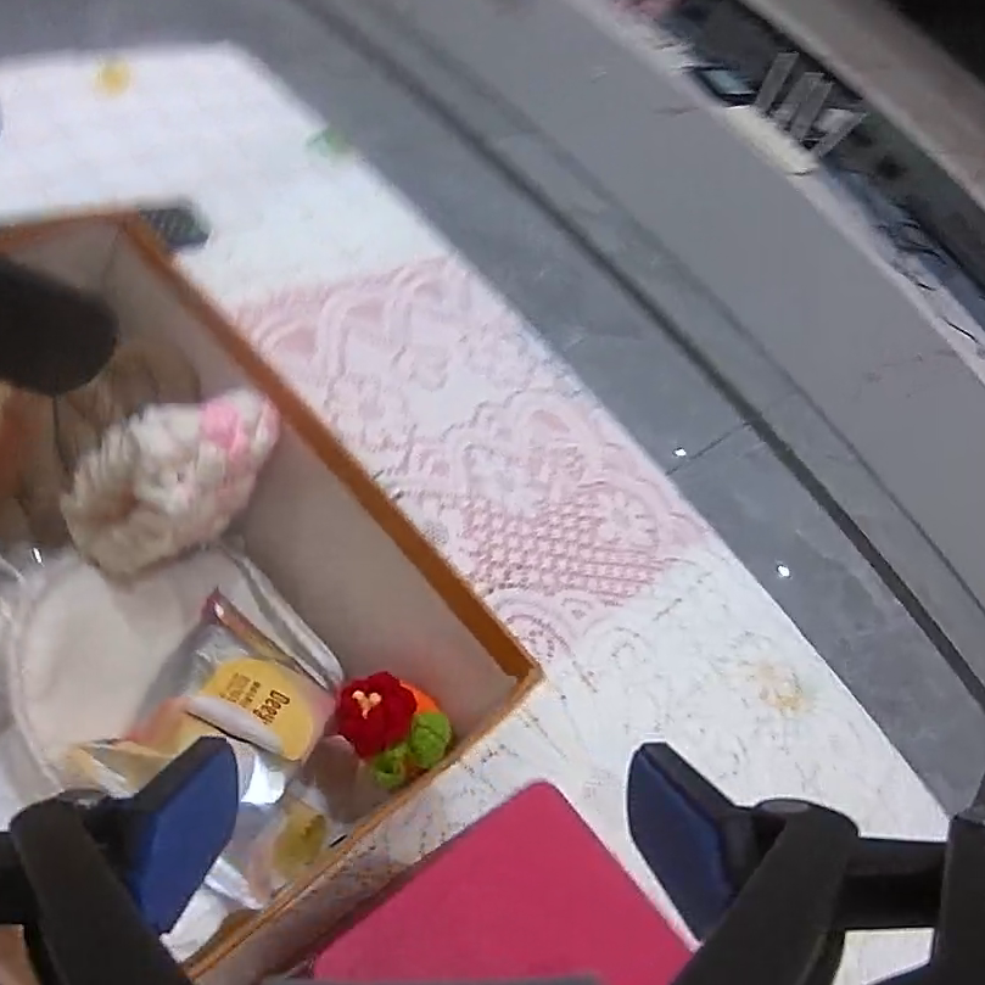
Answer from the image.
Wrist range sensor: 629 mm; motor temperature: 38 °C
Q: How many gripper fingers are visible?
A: Two gripper fingers
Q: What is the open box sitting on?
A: It is on a table covered with a white and pink lace-patterned cloth.
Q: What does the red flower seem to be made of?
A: It seems to be made of crocheted yarn.
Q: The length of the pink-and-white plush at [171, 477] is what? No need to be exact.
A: About 10 centimetres.
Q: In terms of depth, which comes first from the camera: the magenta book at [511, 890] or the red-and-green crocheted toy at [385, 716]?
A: The magenta book.
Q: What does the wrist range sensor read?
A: The wrist range sensor reads 629 mm.
